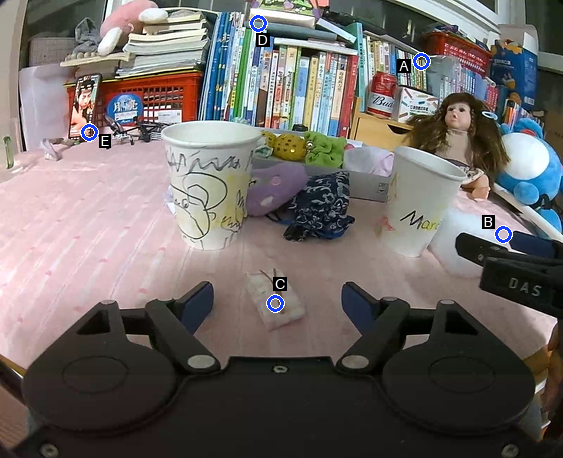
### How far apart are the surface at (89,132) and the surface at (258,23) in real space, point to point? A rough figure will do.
455 millimeters.

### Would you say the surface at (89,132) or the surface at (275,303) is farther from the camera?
The surface at (89,132).

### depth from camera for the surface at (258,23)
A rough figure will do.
476 millimeters.

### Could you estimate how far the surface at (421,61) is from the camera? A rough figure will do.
550 millimeters.

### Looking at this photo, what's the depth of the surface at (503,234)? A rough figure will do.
308 millimeters.

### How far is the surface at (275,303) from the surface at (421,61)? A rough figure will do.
745 millimeters.

